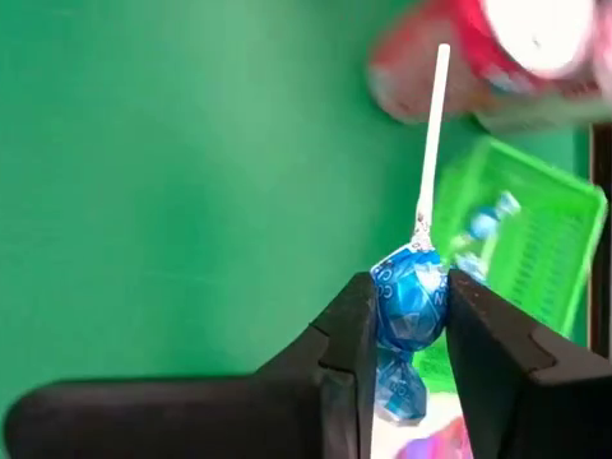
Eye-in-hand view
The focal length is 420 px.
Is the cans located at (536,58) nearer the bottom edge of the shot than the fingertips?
no

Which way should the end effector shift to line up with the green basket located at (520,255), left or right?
right

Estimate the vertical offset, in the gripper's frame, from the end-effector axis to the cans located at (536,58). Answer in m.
up by 0.062

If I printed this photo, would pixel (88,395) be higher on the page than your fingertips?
no

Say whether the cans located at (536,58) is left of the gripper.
no

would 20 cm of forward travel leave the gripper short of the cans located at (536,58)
no

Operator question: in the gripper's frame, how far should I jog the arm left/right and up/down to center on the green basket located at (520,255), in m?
right by 0.109 and down by 0.078

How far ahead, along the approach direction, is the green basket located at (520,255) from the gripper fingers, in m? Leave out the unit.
0.200

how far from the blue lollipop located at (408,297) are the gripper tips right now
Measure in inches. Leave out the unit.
0.5

